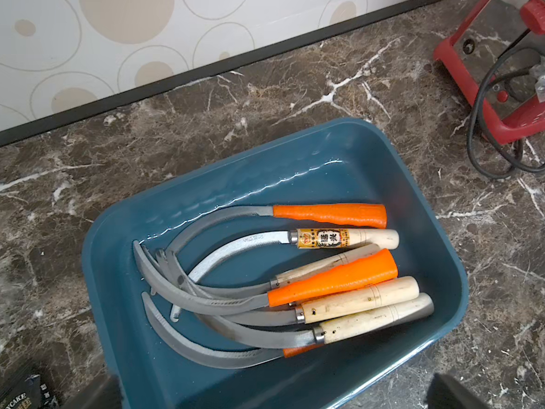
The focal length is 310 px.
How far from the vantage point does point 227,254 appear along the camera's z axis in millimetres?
365

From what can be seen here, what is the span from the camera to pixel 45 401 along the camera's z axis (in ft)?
0.968

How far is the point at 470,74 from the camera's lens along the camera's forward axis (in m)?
0.466

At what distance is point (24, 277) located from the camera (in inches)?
13.50

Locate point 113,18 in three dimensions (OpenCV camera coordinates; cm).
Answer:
(-18.6, -20.4, 37.4)

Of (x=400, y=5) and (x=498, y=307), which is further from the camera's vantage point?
(x=400, y=5)

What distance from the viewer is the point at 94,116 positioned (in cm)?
42.8

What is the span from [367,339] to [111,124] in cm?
40.6

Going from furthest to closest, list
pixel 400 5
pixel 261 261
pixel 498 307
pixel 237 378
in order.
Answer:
pixel 400 5, pixel 498 307, pixel 261 261, pixel 237 378

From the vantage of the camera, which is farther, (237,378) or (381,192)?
(381,192)

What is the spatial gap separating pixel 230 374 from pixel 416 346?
0.193 m

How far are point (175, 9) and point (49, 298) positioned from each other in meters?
0.353

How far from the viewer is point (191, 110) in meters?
0.439

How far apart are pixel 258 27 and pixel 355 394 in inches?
18.72

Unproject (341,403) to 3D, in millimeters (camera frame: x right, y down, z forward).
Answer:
(62, 167, 274)

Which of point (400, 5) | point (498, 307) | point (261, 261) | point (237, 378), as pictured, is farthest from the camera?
point (400, 5)

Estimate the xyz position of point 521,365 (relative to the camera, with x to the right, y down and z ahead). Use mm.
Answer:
(309, 187, 378)

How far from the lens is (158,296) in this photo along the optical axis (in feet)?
1.149

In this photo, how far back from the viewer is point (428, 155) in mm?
462

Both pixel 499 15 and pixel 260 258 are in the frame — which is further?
pixel 499 15

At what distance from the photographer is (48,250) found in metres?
0.355

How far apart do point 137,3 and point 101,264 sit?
284 millimetres

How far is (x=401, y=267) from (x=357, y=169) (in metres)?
0.131
